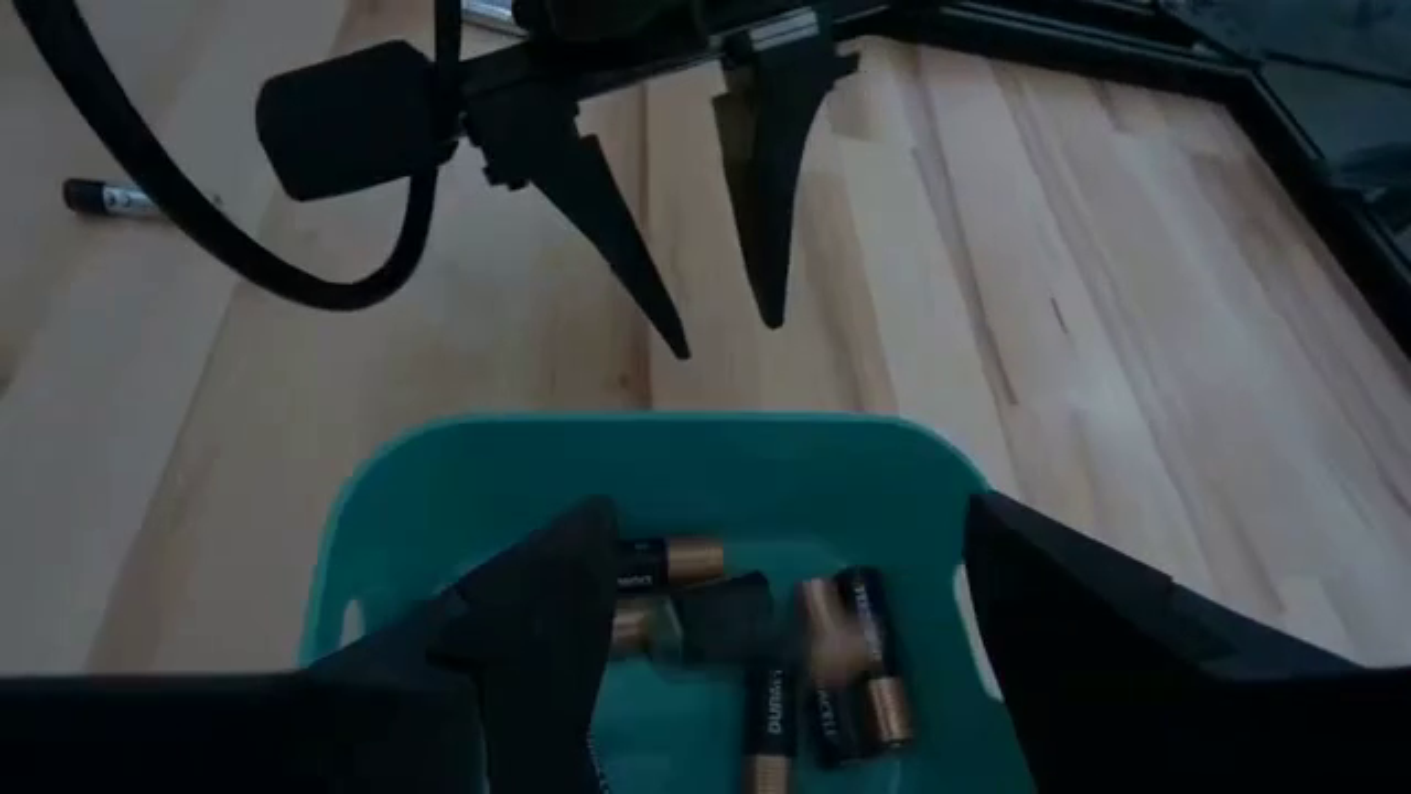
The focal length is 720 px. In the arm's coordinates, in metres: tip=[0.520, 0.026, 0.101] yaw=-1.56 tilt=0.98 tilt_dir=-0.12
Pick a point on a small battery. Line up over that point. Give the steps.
Small battery: at (772, 682)
Where the gripper would land: (674, 688)
Error right in the image ≈ 0.025 m
Error up in the image ≈ 0.001 m
Image right, in the arm's axes = (cos(yaw), sin(yaw)) = (cos(-1.56), sin(-1.56)) = (0.011, -1.000)
Image up, in the arm's axes = (-sin(yaw), cos(yaw)) = (1.000, 0.011)
Move = error right × image right + error up × image up = 0.025 × (0.011, -1.000) + 0.001 × (1.000, 0.011) = (0.001, -0.025) m
Goal = tip + move = (0.520, 0.026) + (0.001, -0.025) = (0.521, 0.001) m
Length of the move = √(0.001² + (-0.025)²) = 0.025 m
Lined up to begin with (within 0.02 m)? 0.025 ≥ 0.02, so no
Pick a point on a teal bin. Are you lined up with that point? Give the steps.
Teal bin: at (830, 492)
Where the gripper would land: (674, 688)
Error right in the image ≈ 0.039 m
Error up in the image ≈ 0.049 m
Image right, in the arm's axes = (cos(yaw), sin(yaw)) = (cos(-1.56), sin(-1.56)) = (0.011, -1.000)
Image up, in the arm's axes = (-sin(yaw), cos(yaw)) = (1.000, 0.011)
Move = error right × image right + error up × image up = 0.039 × (0.011, -1.000) + 0.049 × (1.000, 0.011) = (0.049, -0.038) m
Goal = tip + move = (0.520, 0.026) + (0.049, -0.038) = (0.569, -0.012) m
Length of the move = √(0.049² + (-0.038)²) = 0.062 m
Lined up (within 0.02 m)? 0.062 ≥ 0.02, so no
